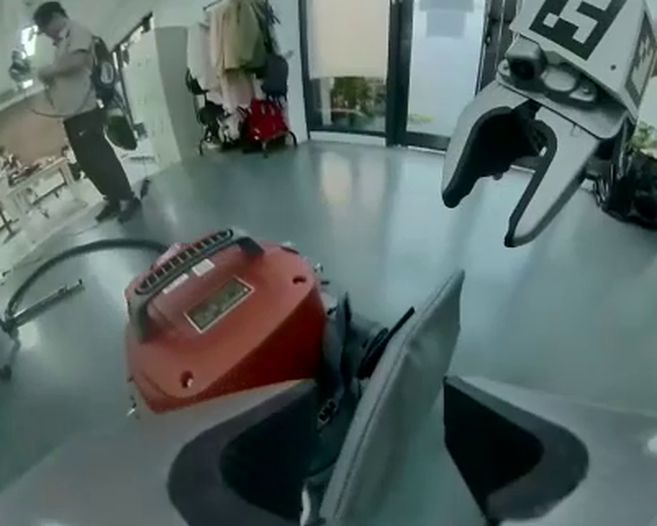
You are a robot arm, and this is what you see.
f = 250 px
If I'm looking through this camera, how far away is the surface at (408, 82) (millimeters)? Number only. 1728
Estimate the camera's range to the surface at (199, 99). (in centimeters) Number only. 238.8
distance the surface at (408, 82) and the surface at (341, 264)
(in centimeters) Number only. 183.8
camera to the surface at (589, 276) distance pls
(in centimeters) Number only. 59.7
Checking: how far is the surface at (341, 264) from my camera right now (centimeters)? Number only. 91.4
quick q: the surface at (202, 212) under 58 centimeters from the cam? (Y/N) N
